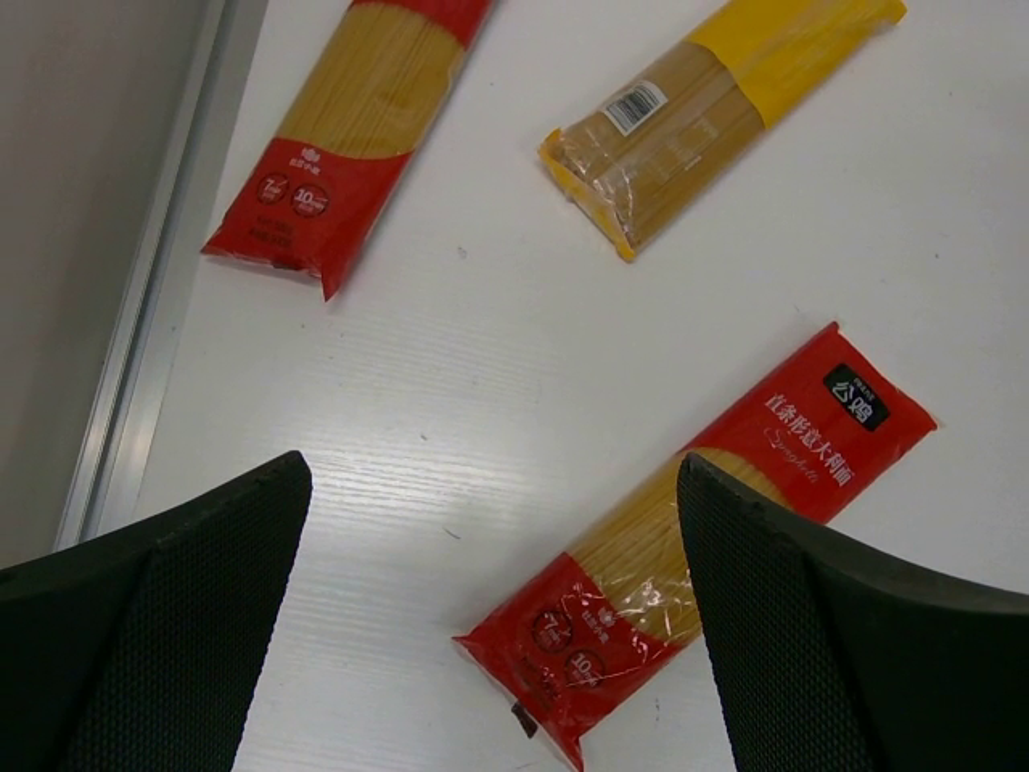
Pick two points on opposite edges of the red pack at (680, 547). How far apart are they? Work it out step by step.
Actual span ≈ 27.0 cm
Endpoints: (519, 704), (869, 365)
Apparent span = √((869 − 519)² + (704 − 365)²) = 487 px
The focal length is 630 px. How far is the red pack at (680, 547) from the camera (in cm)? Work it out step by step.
Distance from the camera = focal length × actual span ÷ apparent span = 630 × 27.0 ÷ 487 = 34.9 cm
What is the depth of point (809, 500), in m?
0.343
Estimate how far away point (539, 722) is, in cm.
32.0
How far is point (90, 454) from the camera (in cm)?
36.8
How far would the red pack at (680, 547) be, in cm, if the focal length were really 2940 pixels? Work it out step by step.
Distance from the camera = focal length × actual span ÷ apparent span = 2940 × 27.0 ÷ 487 = 163.0 cm
